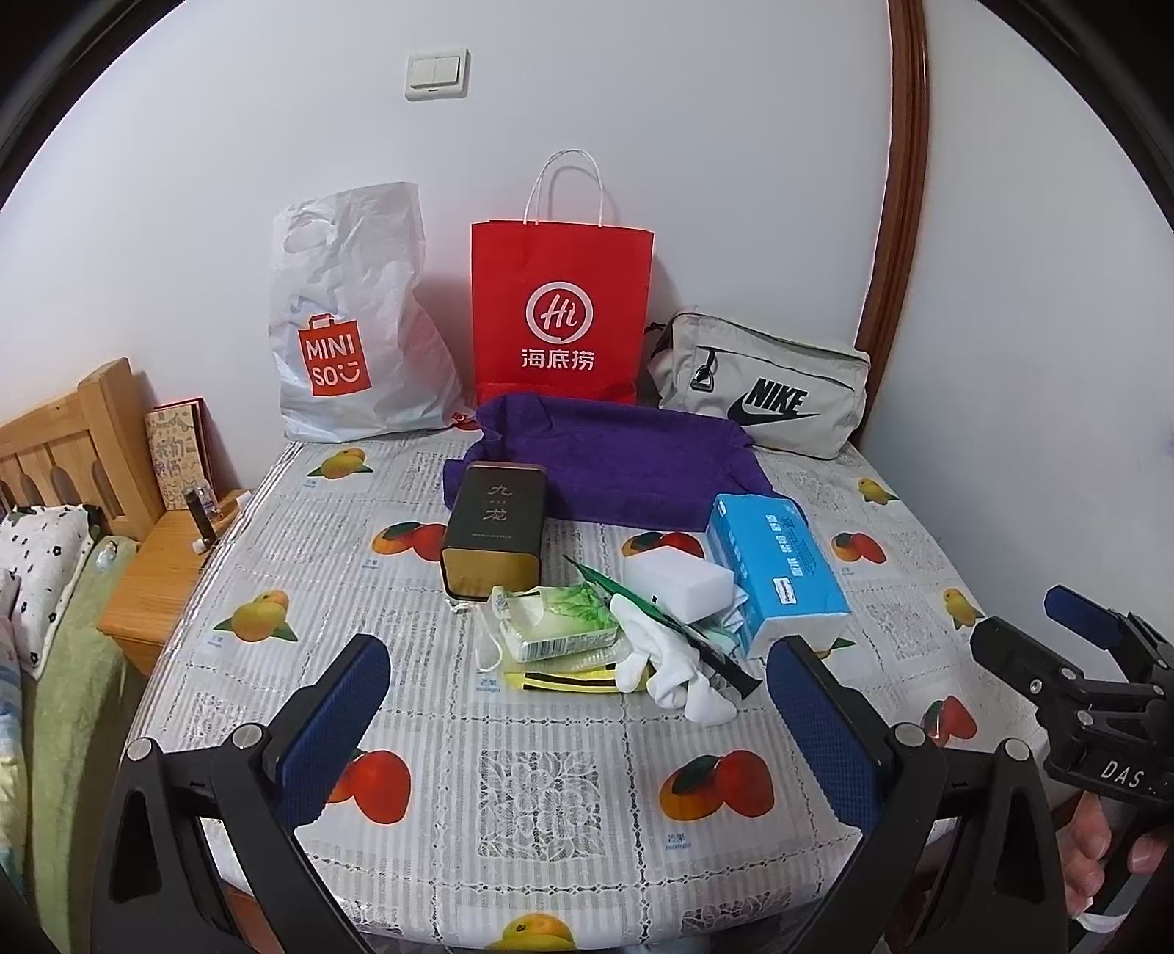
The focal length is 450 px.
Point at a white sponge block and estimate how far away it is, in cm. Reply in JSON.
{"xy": [670, 577], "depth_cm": 32.7}
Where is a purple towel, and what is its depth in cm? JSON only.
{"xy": [625, 465], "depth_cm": 55.2}
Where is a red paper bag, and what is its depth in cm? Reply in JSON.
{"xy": [560, 293], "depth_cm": 52.2}
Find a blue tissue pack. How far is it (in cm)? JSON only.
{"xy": [760, 538], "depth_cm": 37.9}
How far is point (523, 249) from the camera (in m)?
0.486
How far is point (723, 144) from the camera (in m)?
0.505
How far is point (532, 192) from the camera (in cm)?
53.5
